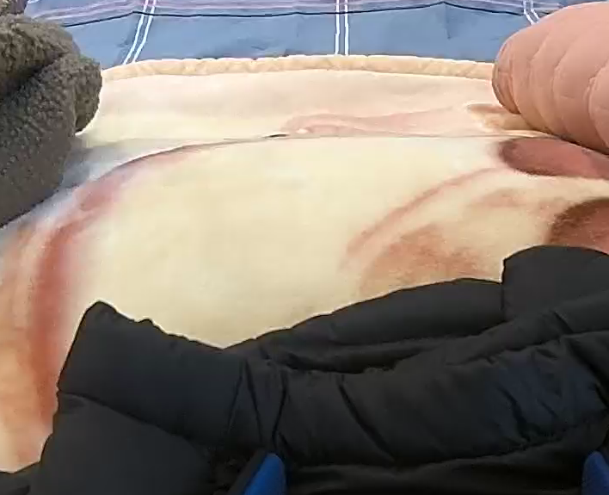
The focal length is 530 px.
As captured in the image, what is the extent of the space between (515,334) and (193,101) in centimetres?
48.4

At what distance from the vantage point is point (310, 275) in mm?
211

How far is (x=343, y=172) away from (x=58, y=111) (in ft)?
0.507

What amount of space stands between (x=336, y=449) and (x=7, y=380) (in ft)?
0.448

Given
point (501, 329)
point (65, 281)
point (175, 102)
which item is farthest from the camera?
point (175, 102)

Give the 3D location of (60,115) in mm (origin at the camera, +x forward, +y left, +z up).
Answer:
(250, 129, 70)

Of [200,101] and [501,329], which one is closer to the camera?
[501,329]

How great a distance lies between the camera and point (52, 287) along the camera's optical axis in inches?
8.46

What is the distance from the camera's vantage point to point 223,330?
0.191 m

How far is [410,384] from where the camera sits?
0.118m

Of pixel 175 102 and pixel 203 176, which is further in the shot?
pixel 175 102

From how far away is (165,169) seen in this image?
282 millimetres

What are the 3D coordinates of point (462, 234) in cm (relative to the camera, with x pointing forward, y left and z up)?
(22.4, -6.8, 0.6)

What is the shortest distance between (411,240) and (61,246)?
16.4 cm

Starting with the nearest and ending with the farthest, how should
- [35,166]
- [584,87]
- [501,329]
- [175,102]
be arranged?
[501,329]
[35,166]
[584,87]
[175,102]

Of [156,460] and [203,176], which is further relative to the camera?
[203,176]

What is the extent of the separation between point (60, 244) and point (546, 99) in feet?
1.071

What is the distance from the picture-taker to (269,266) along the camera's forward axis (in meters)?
0.216

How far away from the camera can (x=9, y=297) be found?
21.5cm

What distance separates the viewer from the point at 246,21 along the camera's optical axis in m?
0.781

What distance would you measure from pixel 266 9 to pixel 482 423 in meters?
0.808

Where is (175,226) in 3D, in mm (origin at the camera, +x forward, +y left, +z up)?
(240, 60, 10)

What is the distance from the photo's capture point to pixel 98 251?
0.758 feet
